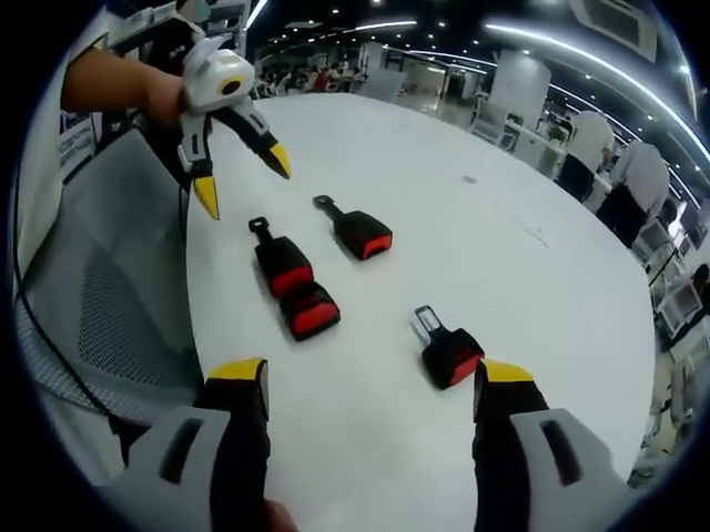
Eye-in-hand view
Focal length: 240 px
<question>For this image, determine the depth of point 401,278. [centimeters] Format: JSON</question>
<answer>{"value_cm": 29.1}</answer>
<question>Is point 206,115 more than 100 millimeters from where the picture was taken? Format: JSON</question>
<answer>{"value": true}</answer>
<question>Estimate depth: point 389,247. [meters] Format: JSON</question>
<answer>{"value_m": 0.321}</answer>
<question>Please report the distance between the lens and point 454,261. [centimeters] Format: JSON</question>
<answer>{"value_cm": 32.7}</answer>
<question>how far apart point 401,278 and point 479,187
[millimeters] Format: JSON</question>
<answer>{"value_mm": 422}</answer>
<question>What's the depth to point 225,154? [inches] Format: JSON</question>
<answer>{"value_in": 20.7}</answer>
